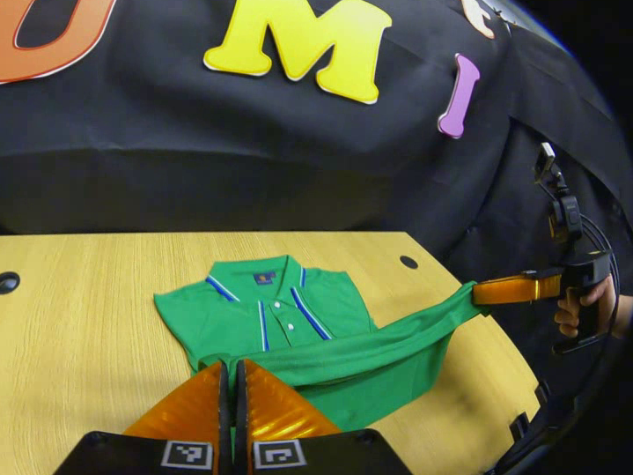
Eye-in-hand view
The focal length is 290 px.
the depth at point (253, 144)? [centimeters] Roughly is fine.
About 45 centimeters from the camera.
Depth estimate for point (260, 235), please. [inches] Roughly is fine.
Depth: 22 inches.
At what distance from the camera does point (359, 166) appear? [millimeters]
The camera is 594 millimeters from point (359, 166).
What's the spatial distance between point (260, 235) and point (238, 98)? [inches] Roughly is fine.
It comes to 12 inches.
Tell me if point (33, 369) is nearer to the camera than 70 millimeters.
no
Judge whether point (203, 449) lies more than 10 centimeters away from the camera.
no
